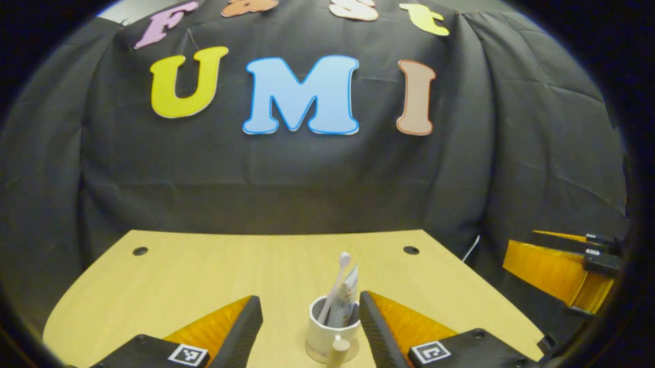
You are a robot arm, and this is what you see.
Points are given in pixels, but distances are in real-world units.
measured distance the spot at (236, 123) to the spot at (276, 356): 72.3 cm
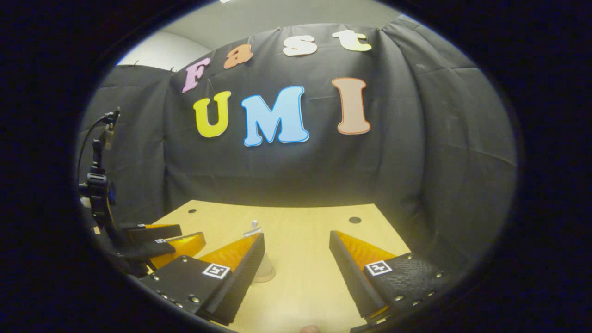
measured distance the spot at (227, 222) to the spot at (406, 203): 87.0 cm
